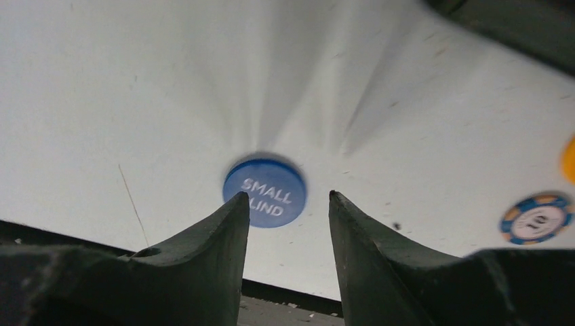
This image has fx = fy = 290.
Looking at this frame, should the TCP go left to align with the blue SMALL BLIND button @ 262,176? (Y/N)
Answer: Y
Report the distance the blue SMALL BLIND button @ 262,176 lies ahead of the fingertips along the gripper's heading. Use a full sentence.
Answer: For the fingertips to be even with the blue SMALL BLIND button @ 262,176, the arm must advance 17mm.
